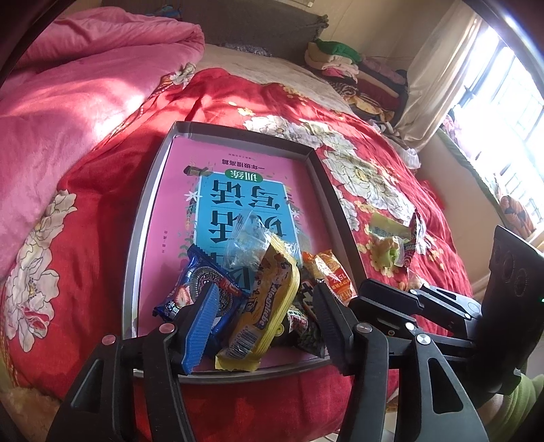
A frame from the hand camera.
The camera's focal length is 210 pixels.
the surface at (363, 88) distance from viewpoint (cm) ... 131.9
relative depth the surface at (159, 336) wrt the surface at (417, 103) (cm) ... -115.4
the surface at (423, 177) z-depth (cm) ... 142.6
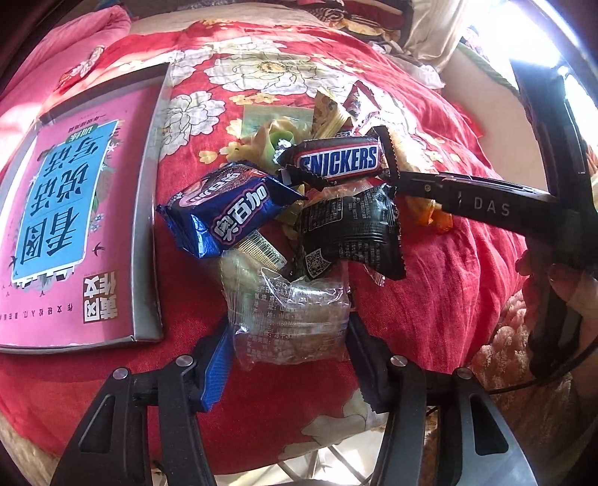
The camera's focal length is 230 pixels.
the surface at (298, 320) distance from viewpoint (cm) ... 9.2
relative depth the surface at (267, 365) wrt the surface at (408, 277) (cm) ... -3.1
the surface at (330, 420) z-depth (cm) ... 10.9
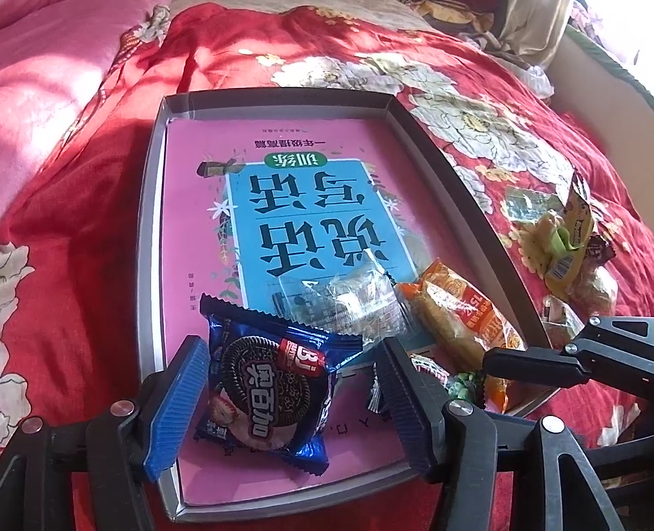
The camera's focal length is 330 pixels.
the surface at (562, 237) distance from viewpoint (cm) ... 24.7
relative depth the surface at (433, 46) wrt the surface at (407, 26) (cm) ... -12.4
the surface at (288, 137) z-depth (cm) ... 27.2
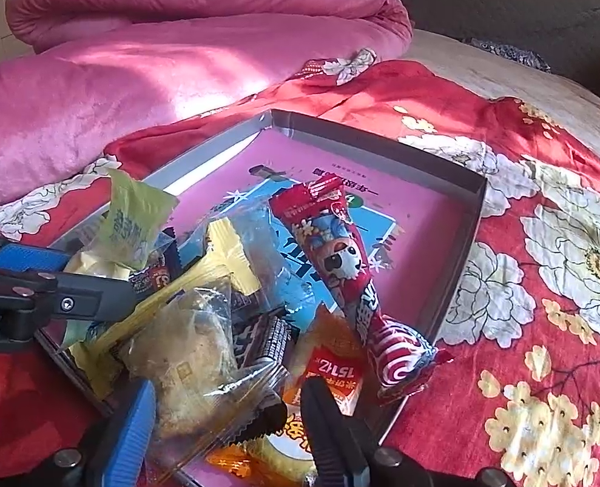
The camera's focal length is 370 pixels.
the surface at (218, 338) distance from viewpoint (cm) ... 13.1
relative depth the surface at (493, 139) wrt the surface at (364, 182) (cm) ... 12.3
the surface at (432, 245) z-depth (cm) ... 26.1
